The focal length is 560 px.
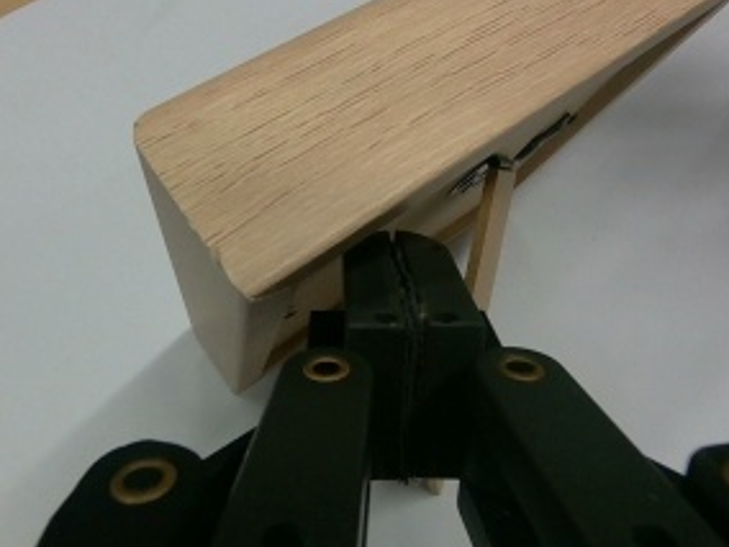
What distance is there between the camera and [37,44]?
289 millimetres

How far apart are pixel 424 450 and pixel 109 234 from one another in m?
0.18

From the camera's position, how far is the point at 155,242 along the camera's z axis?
21.1 cm

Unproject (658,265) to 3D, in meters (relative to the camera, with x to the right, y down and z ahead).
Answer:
(0.102, -0.003, 0.198)

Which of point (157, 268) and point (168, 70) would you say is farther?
point (168, 70)

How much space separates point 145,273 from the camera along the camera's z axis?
0.664ft

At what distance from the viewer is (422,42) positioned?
0.10 metres

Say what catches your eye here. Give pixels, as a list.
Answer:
- thin wooden slat (491, 229)

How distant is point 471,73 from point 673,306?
0.13 metres

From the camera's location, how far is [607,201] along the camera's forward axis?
0.706 feet

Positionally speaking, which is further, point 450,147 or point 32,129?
point 32,129

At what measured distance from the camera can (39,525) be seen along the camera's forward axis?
6.07 inches

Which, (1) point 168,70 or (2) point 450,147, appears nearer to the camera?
(2) point 450,147

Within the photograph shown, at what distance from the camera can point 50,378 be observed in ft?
0.59

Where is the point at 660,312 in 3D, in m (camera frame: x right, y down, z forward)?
(0.097, 0.013, 0.188)

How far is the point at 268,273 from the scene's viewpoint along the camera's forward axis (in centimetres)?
6.3

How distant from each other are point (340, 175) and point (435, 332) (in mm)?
23

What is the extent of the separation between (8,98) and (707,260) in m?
0.31
